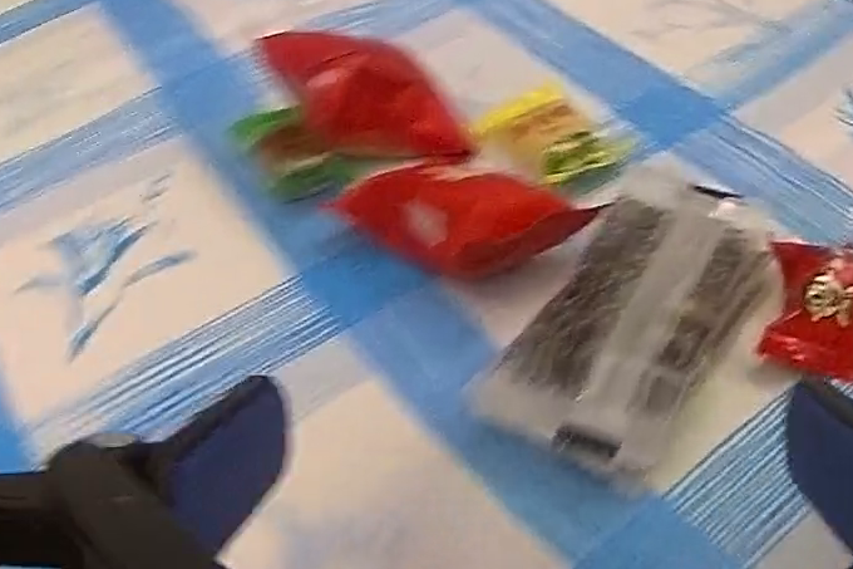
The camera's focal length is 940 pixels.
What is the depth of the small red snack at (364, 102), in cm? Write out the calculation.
True size ≈ 3.3 cm
Opposite edges: (363, 155), (366, 39)
Size in pixels = sqrt((366 - 363)^2 + (155 - 39)^2) = 116 px
Distance from the camera = focal length * true size / size in pixels = 940 * 3.3 / 116 = 26.7 cm
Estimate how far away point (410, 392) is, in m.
0.217
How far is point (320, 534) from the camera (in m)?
0.187
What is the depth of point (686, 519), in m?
0.190
